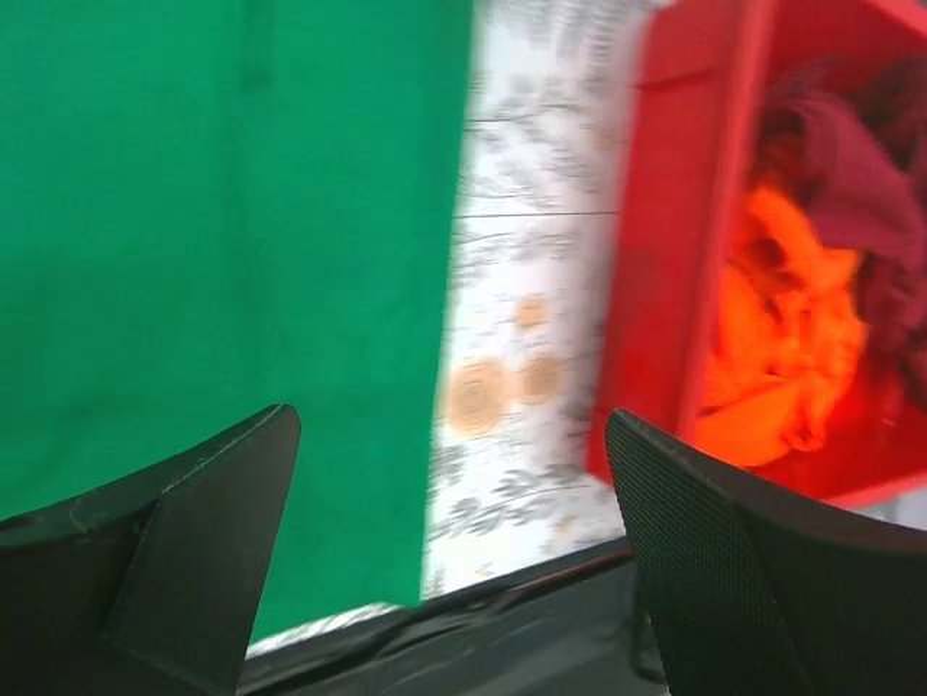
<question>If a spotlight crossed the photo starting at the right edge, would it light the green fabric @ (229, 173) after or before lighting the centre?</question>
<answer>After.</answer>
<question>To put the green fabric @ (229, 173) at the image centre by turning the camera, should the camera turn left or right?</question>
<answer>Left.</answer>
